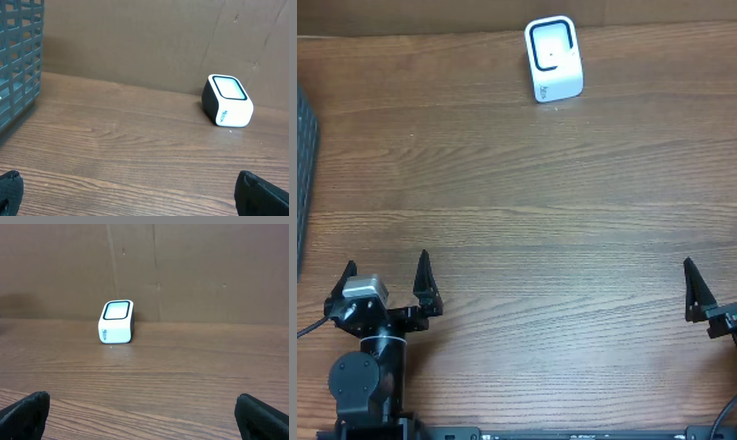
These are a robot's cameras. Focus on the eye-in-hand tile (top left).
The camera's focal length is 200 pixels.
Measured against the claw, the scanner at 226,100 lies right.
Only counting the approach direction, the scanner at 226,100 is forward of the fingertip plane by 35.6 centimeters.
